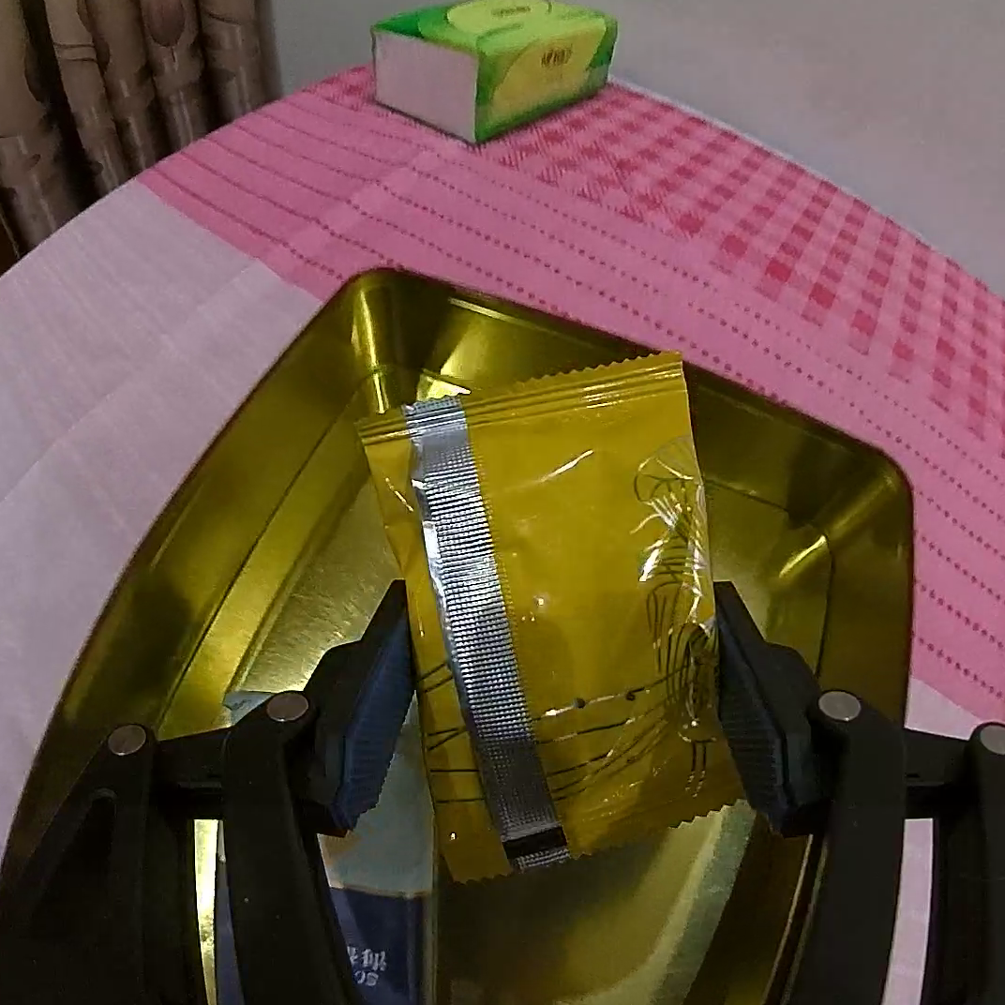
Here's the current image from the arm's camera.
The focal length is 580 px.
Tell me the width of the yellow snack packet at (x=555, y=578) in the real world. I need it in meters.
0.06 m
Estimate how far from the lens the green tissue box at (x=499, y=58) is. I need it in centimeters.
26 cm
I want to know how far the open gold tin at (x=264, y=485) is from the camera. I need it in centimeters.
14 cm
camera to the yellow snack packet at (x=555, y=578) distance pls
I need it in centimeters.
10 cm
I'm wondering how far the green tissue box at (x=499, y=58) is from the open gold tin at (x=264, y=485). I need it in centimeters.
25 cm
